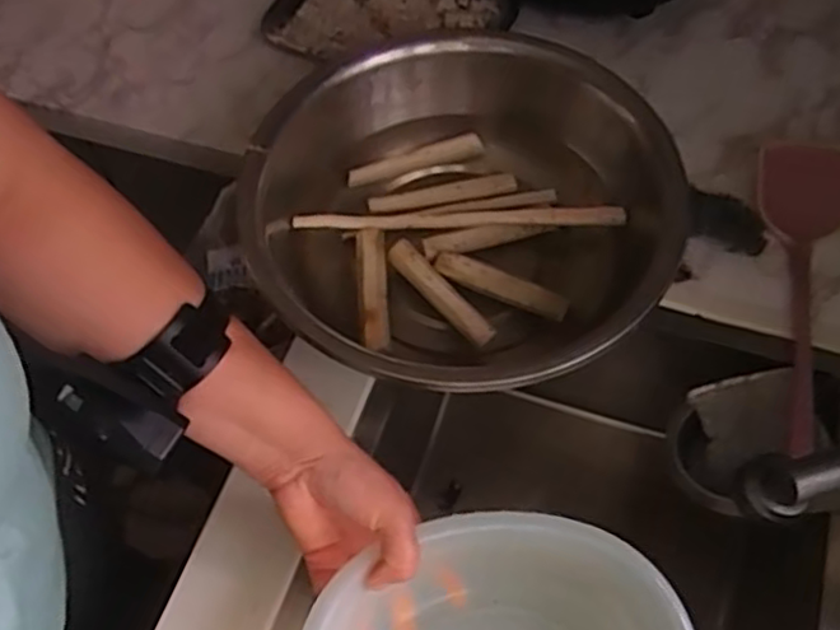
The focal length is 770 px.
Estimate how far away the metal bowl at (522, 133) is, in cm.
64.6
